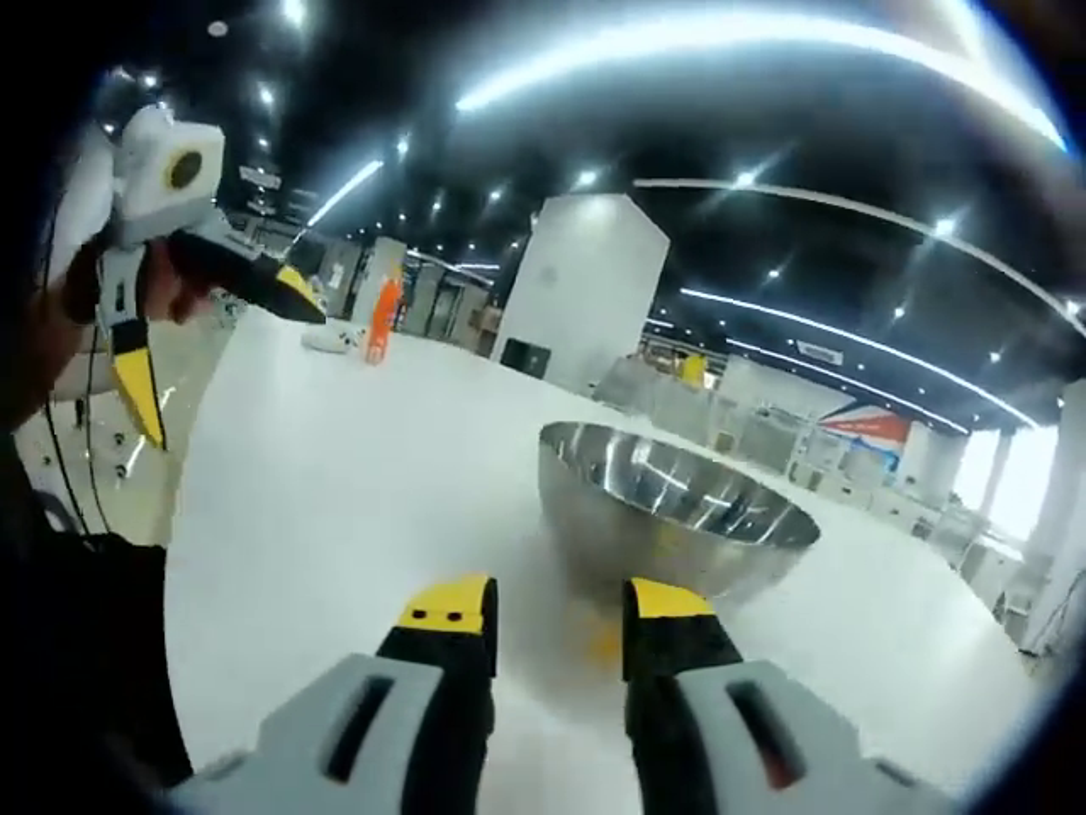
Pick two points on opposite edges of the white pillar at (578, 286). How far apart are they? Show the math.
Actual size ≈ 144.0 cm
Endpoints: (519, 266), (648, 310)
Size in pixels = √((648 − 519)² + (310 − 266)²) = 136 px
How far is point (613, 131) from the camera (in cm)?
230.0
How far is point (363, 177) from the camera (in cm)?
369.8
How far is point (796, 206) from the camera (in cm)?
231.2
